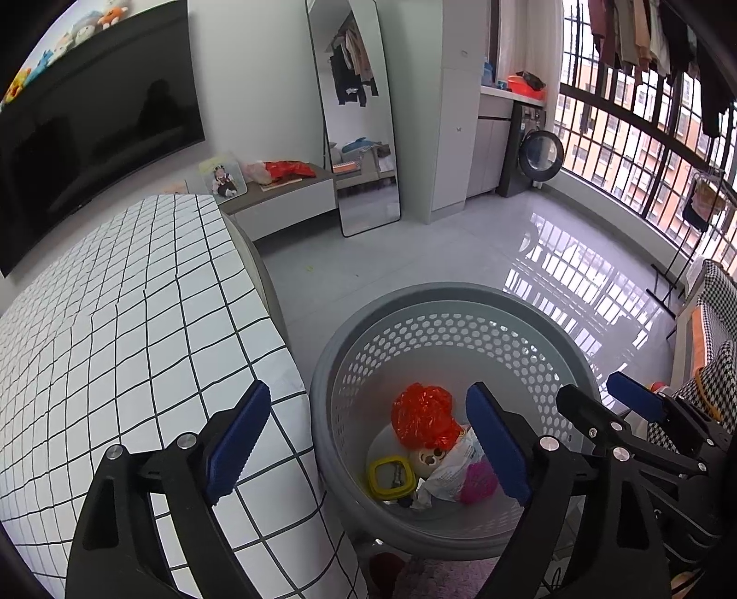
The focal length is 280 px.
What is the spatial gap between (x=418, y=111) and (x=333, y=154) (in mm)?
532

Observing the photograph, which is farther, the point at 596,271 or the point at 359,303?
the point at 596,271

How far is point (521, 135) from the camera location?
5.343ft

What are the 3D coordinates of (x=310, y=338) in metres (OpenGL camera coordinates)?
(-0.234, -0.121, -1.108)

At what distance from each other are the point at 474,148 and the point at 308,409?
1.94 meters

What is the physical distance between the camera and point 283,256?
4.881ft

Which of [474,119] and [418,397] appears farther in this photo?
[474,119]

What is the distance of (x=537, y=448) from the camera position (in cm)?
6.4

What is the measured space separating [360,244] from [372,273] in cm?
25.8

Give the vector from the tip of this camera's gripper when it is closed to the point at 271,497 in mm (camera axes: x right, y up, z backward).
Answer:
(-58, -77, -2)

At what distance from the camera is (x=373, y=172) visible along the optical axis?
1499 millimetres

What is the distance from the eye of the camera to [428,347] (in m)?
0.34

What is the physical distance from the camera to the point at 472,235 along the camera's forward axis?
1.63 m

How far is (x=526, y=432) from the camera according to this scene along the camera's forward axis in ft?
0.24

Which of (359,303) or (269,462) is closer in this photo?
(269,462)

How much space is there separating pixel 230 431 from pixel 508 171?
239.8 cm

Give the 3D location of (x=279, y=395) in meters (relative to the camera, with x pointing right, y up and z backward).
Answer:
(-0.061, -0.058, -0.178)

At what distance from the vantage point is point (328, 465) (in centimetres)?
16.7

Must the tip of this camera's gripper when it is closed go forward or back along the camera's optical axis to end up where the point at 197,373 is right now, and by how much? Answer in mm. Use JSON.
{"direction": "forward", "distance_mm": 57}

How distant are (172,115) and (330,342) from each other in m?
1.33

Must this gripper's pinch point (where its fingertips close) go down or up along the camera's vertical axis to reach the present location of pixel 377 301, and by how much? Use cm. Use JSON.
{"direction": "up", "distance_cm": 4.1}

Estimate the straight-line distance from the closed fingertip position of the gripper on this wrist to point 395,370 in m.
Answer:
0.22

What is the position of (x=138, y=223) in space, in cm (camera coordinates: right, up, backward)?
(-44.3, 16.3, -38.9)

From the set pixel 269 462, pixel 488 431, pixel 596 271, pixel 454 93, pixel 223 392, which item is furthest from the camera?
pixel 596 271

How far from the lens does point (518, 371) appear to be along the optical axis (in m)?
0.31

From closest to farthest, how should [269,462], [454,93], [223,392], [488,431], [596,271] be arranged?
[488,431] < [269,462] < [223,392] < [454,93] < [596,271]

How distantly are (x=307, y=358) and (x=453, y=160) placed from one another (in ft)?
4.42
